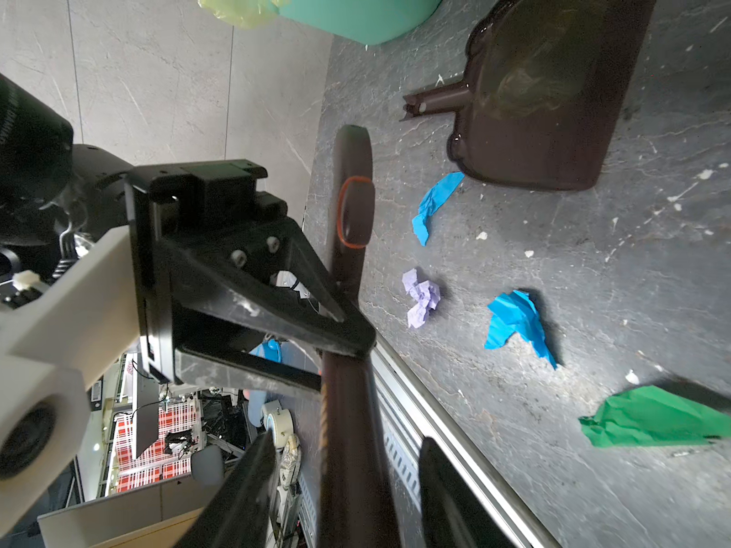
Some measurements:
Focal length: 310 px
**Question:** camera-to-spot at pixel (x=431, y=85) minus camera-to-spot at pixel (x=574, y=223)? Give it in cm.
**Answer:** 13.1

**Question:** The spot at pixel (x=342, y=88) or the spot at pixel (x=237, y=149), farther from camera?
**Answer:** spot at pixel (x=237, y=149)

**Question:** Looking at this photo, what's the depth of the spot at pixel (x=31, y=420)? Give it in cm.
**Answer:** 7.3

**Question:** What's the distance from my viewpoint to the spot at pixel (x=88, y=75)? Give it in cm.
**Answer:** 51.6

